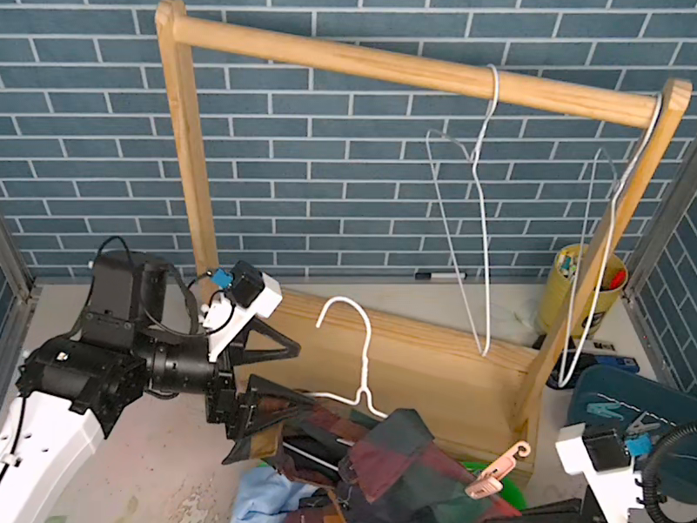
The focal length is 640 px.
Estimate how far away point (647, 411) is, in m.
1.044
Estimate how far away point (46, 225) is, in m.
1.169
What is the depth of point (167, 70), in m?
0.726
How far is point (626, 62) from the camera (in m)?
0.938
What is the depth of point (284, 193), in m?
1.119
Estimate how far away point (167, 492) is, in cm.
95.8
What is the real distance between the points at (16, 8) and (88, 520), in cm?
72.9
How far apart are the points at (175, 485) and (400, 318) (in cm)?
48.2
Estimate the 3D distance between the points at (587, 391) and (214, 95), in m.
0.752
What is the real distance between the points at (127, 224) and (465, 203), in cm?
60.8
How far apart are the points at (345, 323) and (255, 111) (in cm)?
38.9
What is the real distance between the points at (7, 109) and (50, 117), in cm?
6.4
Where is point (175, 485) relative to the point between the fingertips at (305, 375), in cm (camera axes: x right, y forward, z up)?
-19.5, 30.6, -18.2
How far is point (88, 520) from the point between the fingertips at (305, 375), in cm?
48.9
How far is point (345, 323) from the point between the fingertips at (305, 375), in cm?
50.2
